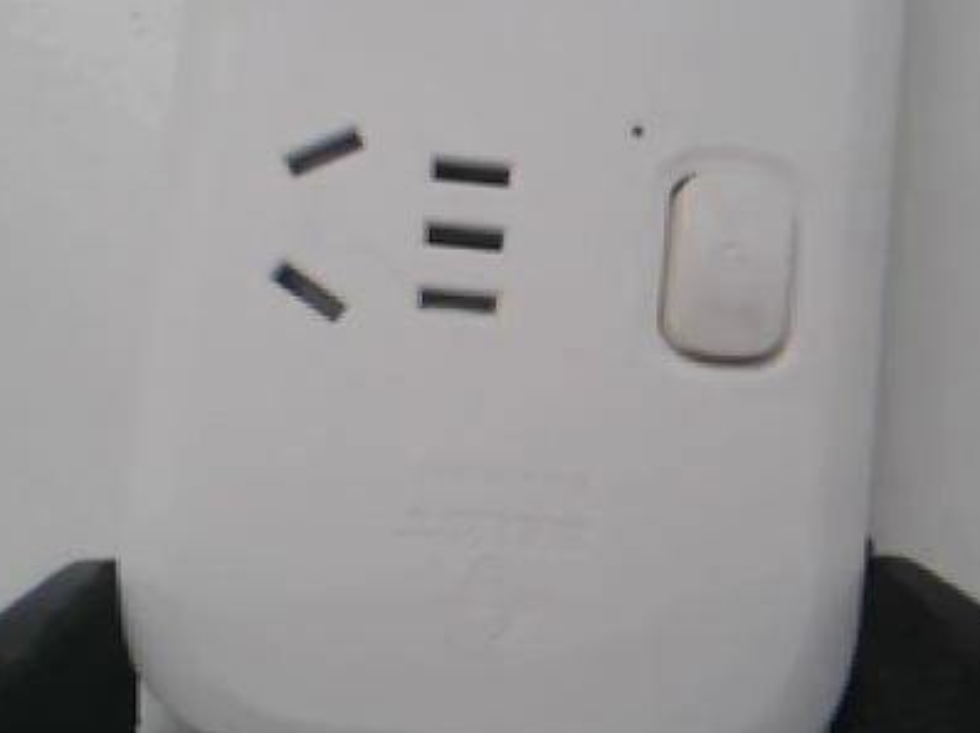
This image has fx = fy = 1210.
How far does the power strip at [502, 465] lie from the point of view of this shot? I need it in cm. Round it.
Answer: 11
